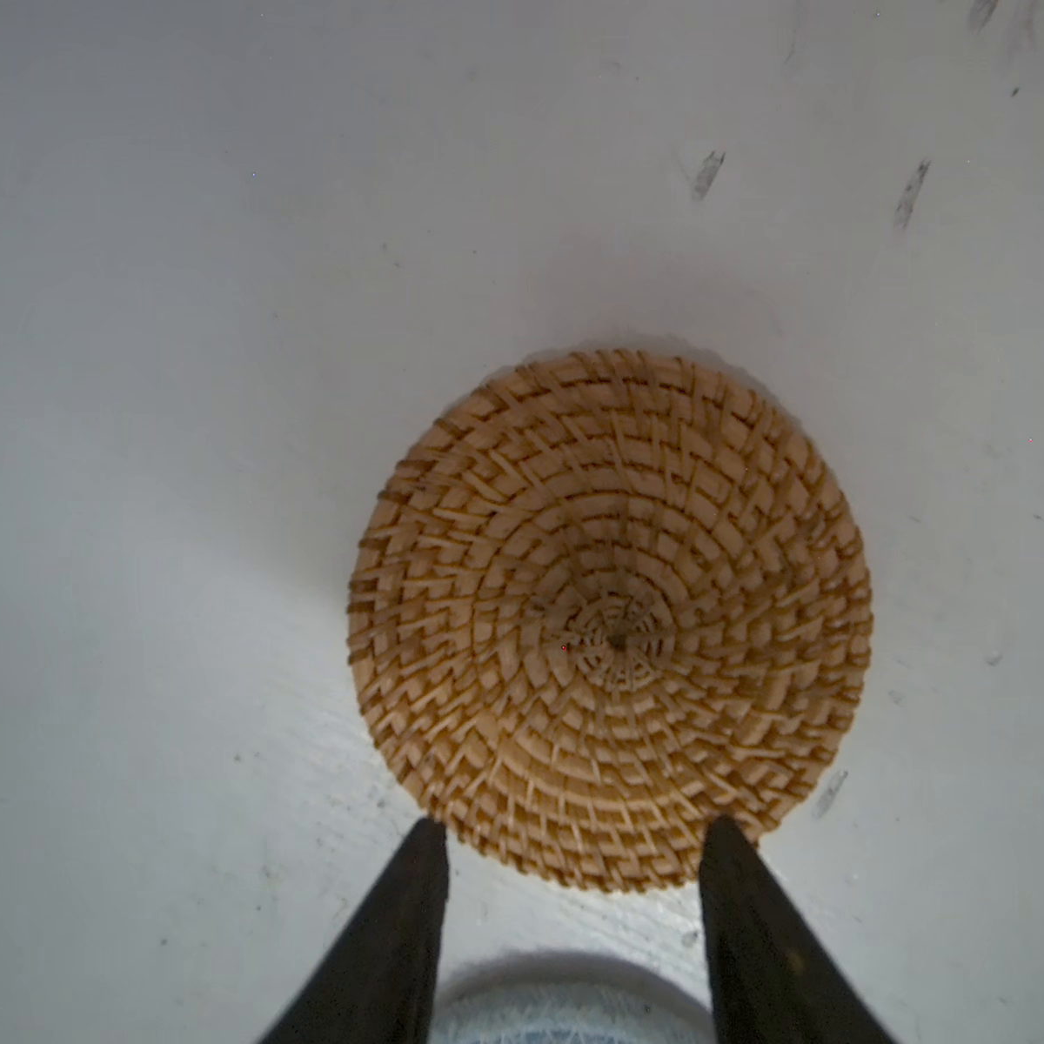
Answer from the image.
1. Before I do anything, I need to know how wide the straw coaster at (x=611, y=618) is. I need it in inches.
4.2 inches
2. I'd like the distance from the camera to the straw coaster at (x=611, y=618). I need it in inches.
4.8 inches
